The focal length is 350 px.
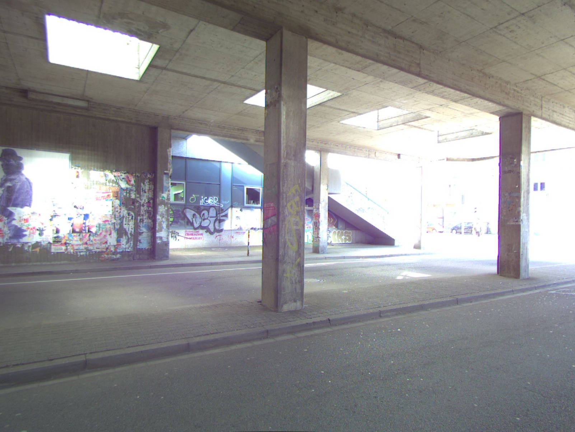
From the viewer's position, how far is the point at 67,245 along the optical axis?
10833 mm

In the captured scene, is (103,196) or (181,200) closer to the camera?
(103,196)

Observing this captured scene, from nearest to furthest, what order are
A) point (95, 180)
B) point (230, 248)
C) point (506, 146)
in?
point (506, 146), point (95, 180), point (230, 248)

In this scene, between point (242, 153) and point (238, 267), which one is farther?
point (242, 153)

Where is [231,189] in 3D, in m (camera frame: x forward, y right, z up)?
(17.54, -2.81, 1.27)

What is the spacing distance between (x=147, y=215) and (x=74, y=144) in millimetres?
3056

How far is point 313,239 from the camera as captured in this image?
16.1 metres

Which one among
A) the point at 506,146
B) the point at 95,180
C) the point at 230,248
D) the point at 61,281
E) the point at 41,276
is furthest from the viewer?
the point at 230,248

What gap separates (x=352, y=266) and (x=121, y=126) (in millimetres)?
8800

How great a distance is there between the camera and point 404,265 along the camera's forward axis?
11.7 meters

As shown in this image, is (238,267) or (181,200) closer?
(238,267)

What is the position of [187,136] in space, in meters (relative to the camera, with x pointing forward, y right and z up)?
(16.32, -4.63, 3.53)

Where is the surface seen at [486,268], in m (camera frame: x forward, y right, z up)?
(10.42, 5.76, -1.47)

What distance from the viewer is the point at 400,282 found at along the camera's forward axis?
7.73 m

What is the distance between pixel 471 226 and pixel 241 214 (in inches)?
805

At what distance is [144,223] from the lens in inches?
476

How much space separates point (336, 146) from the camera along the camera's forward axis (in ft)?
54.2

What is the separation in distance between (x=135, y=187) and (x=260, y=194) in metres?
8.03

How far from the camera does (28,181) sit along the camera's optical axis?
10.3m

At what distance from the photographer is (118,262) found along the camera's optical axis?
10.9 m

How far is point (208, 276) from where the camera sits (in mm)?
8916

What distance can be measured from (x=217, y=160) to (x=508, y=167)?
12112 millimetres

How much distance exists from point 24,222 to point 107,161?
291 centimetres
